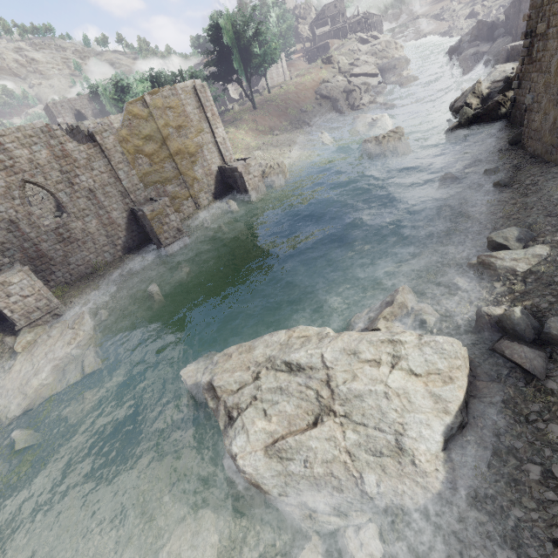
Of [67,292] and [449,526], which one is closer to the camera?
[449,526]

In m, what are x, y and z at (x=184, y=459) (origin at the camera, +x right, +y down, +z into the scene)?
(-3.33, 6.34, 9.83)

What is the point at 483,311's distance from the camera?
8227 millimetres

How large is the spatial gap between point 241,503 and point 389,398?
5322 millimetres

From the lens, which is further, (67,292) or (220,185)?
(220,185)

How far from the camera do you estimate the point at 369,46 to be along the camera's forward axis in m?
64.2

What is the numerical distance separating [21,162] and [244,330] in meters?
17.8

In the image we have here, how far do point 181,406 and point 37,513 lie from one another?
557 centimetres

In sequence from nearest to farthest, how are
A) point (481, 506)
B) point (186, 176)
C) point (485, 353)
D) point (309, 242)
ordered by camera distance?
1. point (481, 506)
2. point (485, 353)
3. point (309, 242)
4. point (186, 176)

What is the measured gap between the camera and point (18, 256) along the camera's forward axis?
59.7 feet

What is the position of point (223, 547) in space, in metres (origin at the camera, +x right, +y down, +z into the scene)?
(-1.48, 7.20, 7.47)

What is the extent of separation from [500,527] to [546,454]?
1694 millimetres

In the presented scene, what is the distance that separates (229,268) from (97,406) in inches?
409

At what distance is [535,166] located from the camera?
13.6 m

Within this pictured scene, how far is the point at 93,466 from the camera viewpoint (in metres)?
10.6

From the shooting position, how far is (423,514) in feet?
19.7

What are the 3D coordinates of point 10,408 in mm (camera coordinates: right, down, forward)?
(-12518, 6026, 12984)

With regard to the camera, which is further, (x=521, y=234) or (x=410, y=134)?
(x=410, y=134)

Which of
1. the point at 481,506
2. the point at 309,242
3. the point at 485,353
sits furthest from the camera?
the point at 309,242

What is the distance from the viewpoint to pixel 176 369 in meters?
13.3

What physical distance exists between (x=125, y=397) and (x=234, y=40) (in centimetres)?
4674

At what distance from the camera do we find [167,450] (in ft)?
33.9

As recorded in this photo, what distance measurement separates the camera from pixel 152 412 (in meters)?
11.8
